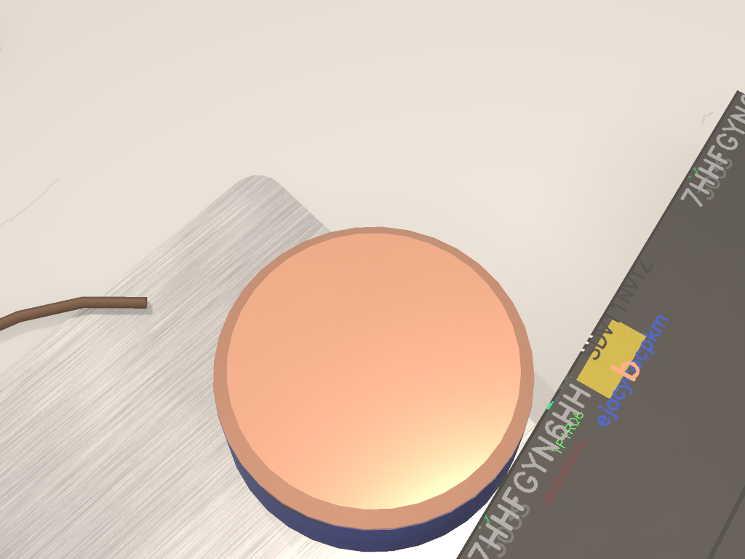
How much deeper does the spot at pixel (126, 170) sit in the image than the can at (373, 387)?

approximately 6.8 centimetres

I want to know how far the spot at pixel (627, 151) is from the camera.

approximately 38.8 centimetres

Please compute the straight-line distance between the spot at pixel (266, 140) and the can at (373, 387).

approximately 10.8 centimetres

Give an estimate of the distance between the spot at pixel (391, 430) and the spot at pixel (627, 151).

approximately 13.4 centimetres

So how far is the spot at pixel (126, 170) from the spot at pixel (17, 316)?

approximately 5.8 centimetres

The spot at pixel (475, 546) is how far from the camera?

approximately 30.3 centimetres

Compute the depth of the spot at pixel (391, 430) in camera coordinates.

approximately 31.2 centimetres

Which is the more faraway one, the spot at pixel (343, 365) or the spot at pixel (266, 140)?

the spot at pixel (266, 140)

